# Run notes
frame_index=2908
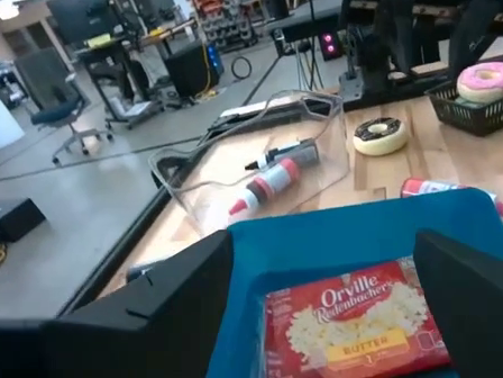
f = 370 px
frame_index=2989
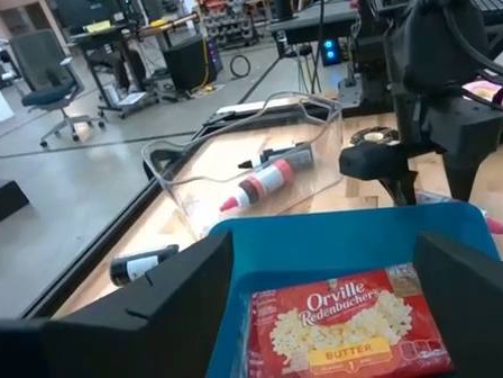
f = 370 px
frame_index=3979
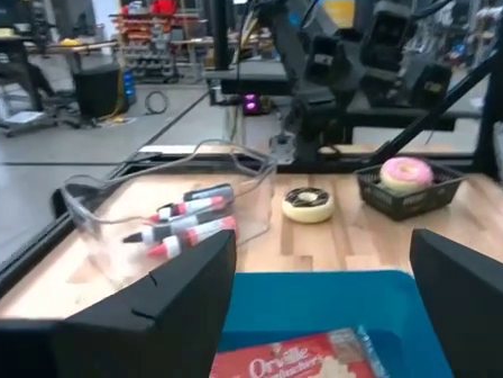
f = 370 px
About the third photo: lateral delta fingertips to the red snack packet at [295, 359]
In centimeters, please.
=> left 0.8 centimetres
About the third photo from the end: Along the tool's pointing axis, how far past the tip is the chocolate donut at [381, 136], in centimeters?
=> 42.8 centimetres
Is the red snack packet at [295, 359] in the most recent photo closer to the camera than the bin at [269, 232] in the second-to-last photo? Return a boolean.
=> true
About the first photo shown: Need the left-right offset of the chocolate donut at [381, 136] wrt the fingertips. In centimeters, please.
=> right 11.8 centimetres
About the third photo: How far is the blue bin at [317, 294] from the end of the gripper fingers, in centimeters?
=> 26.2 centimetres
